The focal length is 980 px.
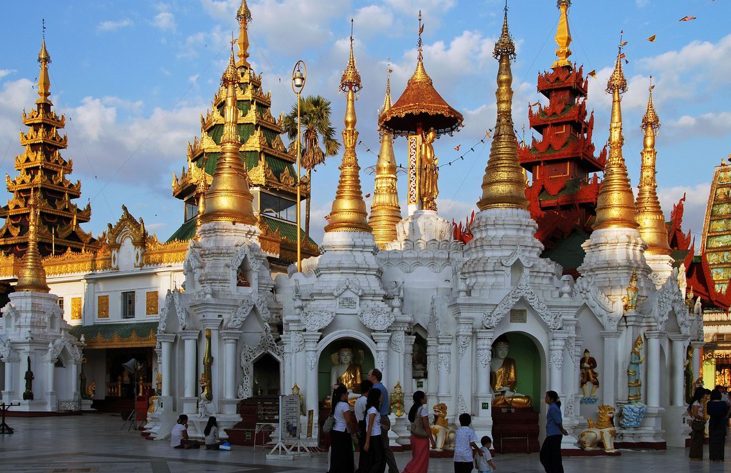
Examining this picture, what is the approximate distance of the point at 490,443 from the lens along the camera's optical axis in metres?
16.7

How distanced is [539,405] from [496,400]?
1.25 m

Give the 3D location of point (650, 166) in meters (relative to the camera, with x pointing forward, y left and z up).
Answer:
(34.78, -10.12, 2.50)

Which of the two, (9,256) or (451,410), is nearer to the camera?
(451,410)

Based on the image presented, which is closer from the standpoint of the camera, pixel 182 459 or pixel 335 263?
pixel 182 459

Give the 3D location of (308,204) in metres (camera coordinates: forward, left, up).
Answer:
(46.26, 2.71, 1.54)

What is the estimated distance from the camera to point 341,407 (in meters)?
15.7

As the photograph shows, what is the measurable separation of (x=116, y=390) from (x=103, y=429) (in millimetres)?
18307

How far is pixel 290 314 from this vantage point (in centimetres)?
2364

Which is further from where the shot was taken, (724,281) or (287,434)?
(724,281)

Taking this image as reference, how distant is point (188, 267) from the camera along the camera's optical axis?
28.1 meters

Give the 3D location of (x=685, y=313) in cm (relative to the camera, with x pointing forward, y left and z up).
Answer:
(2702, -883, -214)

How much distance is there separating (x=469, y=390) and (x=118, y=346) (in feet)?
92.3

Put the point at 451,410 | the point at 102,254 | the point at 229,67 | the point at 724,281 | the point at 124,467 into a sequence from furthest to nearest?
1. the point at 724,281
2. the point at 102,254
3. the point at 229,67
4. the point at 451,410
5. the point at 124,467

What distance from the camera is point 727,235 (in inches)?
2499

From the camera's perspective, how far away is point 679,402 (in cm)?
2660

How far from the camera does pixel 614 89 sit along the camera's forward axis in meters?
29.4

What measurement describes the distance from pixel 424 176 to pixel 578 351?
805 centimetres

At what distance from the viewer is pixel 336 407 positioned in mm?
15792

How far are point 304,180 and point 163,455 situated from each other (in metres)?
34.5

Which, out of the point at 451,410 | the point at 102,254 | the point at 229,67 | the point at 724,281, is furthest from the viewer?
the point at 724,281

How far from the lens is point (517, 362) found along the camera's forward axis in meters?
24.6

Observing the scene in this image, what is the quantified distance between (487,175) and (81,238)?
39.9m
